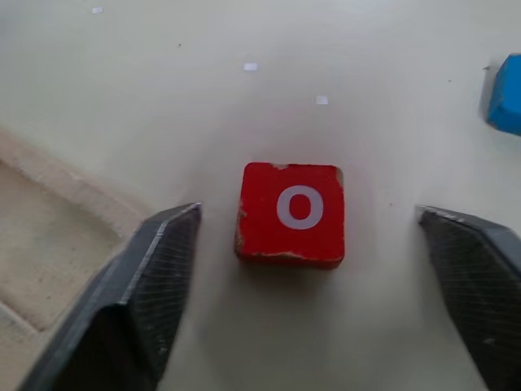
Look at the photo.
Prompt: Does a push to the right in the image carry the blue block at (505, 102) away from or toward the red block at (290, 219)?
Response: Away from

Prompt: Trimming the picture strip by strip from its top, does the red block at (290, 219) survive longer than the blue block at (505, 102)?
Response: Yes

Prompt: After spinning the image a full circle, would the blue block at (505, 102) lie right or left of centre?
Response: Right

